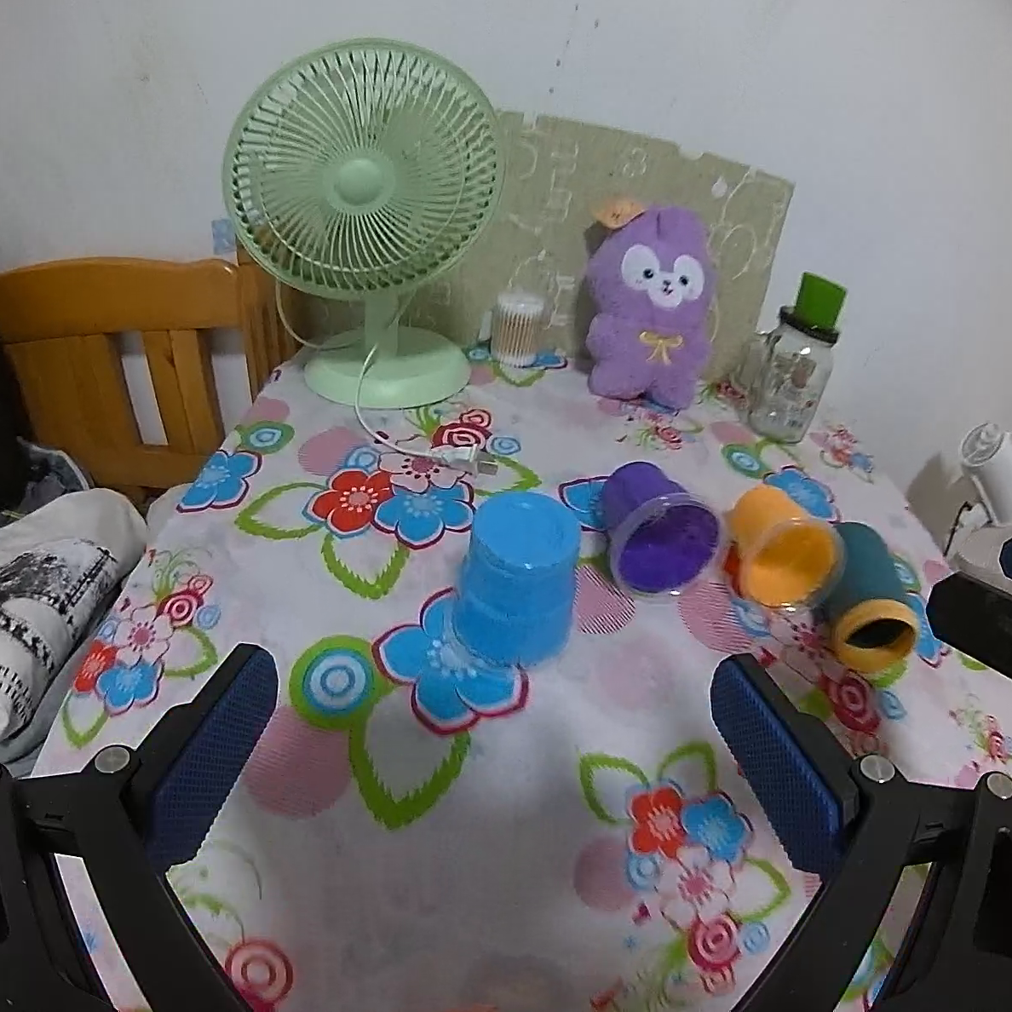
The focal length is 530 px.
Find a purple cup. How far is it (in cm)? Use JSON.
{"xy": [667, 537], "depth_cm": 33.4}
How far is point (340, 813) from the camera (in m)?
0.201
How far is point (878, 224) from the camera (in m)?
0.474
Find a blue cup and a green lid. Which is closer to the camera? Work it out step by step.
Blue cup: pixel (516, 590), depth ~ 23.8 cm
Green lid: pixel (819, 302), depth ~ 42.7 cm
Comparison: 23.8 < 42.7
Closer to the camera: blue cup
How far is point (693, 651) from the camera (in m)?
0.293
